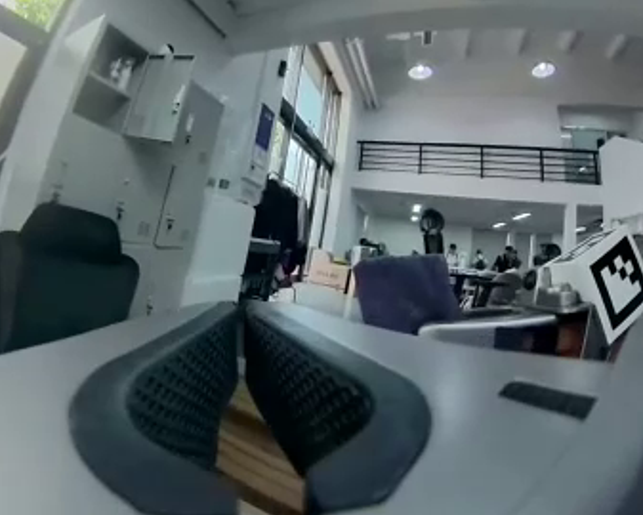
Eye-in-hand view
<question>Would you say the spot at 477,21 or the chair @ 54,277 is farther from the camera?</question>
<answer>the spot at 477,21</answer>
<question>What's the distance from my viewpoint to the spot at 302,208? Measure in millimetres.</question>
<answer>3723 mm</answer>
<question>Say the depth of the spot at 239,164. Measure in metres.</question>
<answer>2.652 m</answer>
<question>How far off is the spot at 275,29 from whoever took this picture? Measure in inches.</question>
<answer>71.6 in</answer>
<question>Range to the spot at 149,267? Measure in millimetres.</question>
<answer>1311 mm</answer>
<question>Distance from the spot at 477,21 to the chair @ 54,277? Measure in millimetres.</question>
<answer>2781 mm</answer>
